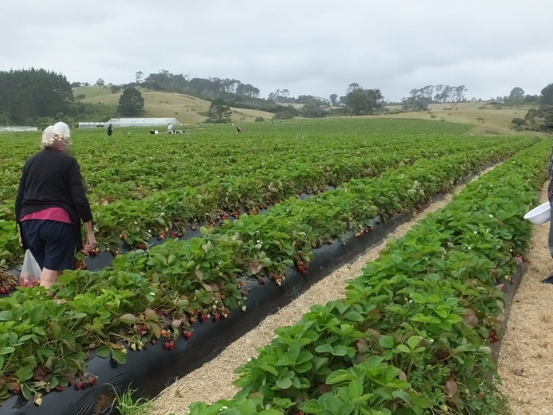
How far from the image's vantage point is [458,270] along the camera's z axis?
12.5ft

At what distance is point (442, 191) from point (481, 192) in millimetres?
3916

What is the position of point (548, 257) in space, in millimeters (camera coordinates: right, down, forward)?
(4119, 750, 6791)

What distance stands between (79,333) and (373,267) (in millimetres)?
2425

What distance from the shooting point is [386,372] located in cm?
233

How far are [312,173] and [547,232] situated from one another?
4774 millimetres

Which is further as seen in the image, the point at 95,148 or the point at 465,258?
the point at 95,148

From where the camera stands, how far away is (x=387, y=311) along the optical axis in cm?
322

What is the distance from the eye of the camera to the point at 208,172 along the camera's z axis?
10.7 metres

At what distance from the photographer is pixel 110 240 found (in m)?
5.64

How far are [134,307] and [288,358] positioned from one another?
1.60m

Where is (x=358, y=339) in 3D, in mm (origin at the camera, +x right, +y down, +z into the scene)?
(510, 826, 2779)

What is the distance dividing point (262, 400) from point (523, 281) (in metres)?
4.66

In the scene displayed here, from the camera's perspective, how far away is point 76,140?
87.2 ft

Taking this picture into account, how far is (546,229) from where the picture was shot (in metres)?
8.76

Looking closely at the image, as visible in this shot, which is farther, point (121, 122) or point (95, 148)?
point (121, 122)

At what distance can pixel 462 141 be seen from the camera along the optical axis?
26.3m

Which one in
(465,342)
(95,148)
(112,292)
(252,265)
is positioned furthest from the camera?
(95,148)

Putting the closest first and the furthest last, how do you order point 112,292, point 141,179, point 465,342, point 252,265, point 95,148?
point 465,342, point 112,292, point 252,265, point 141,179, point 95,148

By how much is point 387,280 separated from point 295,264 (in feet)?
6.41

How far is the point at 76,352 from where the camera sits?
3009 mm

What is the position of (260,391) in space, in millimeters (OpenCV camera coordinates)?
(-87, 973, 2337)

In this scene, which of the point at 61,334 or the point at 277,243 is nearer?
the point at 61,334
